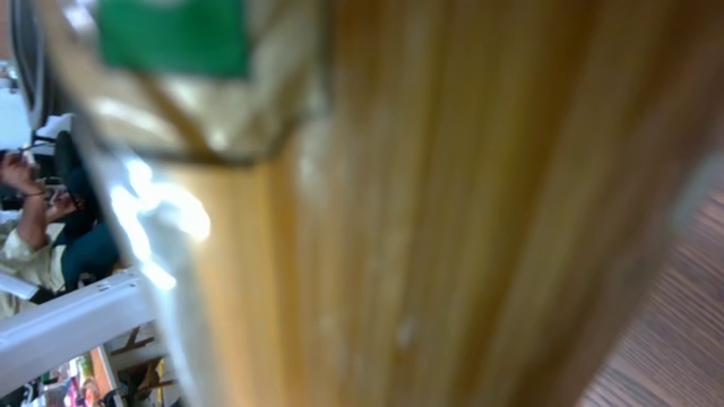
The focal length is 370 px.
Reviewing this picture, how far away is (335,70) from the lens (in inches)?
2.55

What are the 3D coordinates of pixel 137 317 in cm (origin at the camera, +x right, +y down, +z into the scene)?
(-25.2, 13.1, 41.5)

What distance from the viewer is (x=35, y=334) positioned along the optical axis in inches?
13.94

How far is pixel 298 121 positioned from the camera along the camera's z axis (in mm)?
67

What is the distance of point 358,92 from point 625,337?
1.049 ft

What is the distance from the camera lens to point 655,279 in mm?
265

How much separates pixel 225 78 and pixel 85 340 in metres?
0.448

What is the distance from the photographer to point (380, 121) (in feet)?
0.219

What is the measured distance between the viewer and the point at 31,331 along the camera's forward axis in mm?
353

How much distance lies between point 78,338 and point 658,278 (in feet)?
1.746

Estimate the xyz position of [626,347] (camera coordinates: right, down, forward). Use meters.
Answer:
(0.205, 0.112, 0.278)

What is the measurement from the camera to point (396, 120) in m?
0.067

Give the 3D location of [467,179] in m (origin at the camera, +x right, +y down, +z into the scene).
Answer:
(0.021, -0.004, 0.071)

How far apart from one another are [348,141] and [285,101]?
0.54 inches

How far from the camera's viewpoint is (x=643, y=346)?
10.68 inches

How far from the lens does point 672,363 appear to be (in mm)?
260
